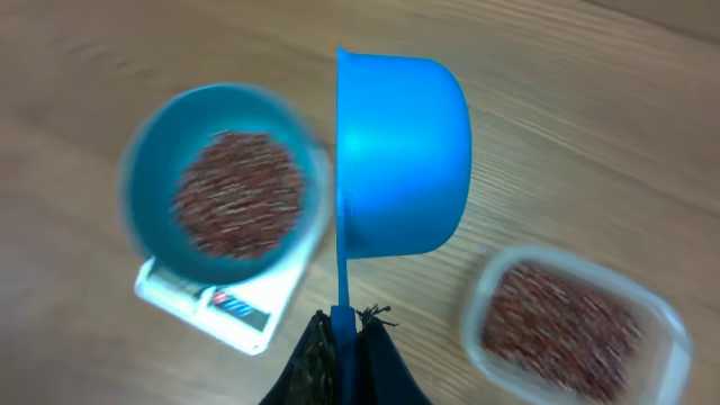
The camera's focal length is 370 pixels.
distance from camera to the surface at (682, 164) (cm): 36.1
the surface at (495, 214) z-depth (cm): 37.1
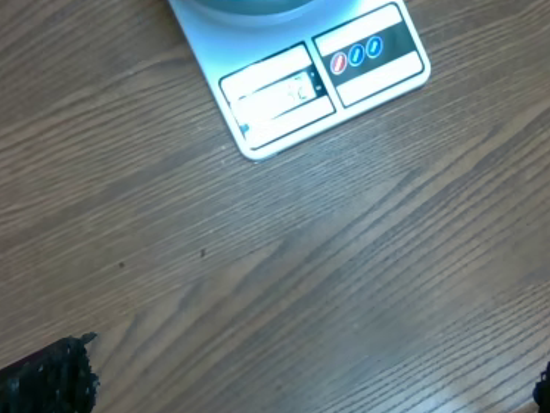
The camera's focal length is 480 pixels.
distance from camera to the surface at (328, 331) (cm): 34.7
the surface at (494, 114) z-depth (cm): 34.9
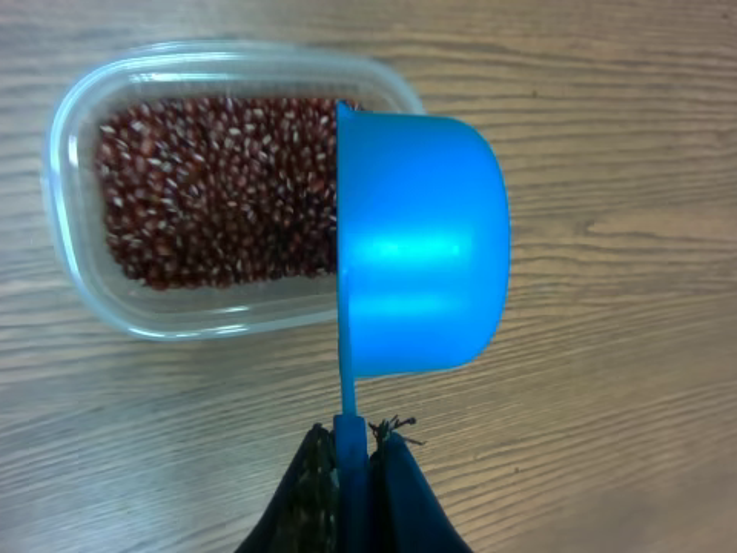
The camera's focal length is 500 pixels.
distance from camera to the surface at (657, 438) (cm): 44.8
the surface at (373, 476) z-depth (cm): 7.8
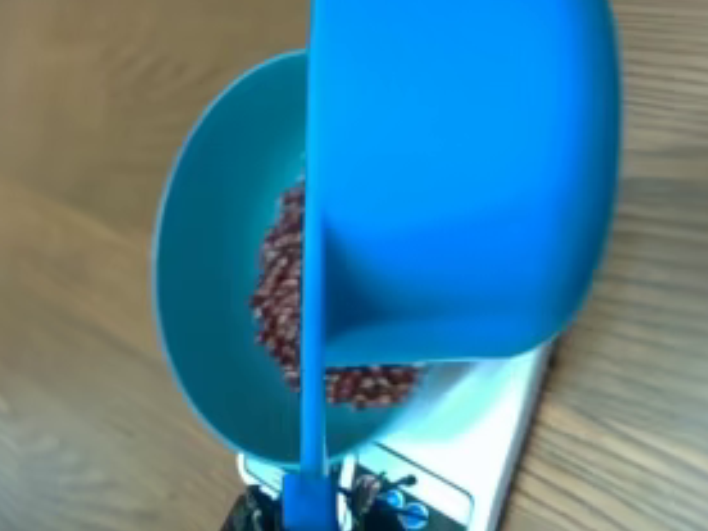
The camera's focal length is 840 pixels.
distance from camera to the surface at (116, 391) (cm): 55.7
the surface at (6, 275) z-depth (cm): 65.8
